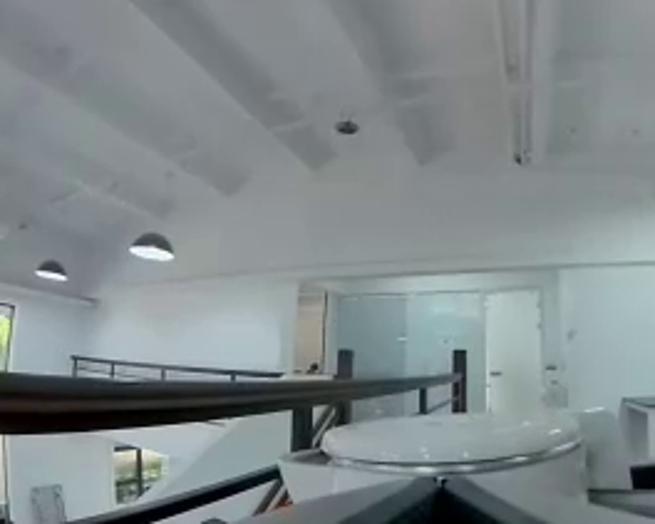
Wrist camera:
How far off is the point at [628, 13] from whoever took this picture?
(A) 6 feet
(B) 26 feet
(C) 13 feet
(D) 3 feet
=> A
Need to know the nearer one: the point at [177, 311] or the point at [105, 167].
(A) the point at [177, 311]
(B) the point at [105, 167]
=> B
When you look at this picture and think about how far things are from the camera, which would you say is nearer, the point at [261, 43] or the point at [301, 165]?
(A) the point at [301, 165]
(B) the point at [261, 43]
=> B
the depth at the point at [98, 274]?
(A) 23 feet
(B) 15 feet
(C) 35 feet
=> A
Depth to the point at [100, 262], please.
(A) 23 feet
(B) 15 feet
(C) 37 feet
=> A
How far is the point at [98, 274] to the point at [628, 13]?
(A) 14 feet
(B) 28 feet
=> B
